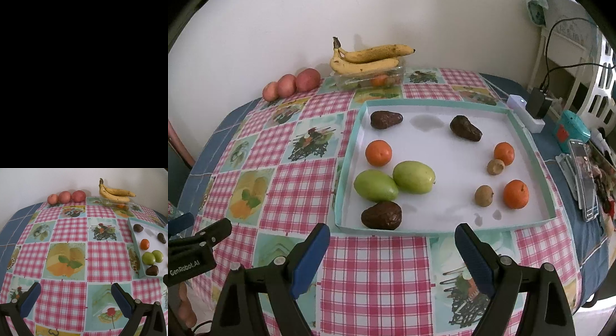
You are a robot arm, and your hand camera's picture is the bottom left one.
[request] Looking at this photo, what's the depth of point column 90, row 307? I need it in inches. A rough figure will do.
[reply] 6
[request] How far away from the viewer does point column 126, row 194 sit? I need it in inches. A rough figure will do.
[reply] 13
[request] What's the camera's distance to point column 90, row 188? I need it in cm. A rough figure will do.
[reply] 42
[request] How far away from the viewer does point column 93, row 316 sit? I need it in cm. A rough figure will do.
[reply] 15
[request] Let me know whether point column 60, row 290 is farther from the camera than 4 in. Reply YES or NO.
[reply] YES
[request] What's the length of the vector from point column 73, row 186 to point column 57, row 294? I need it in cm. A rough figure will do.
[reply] 56
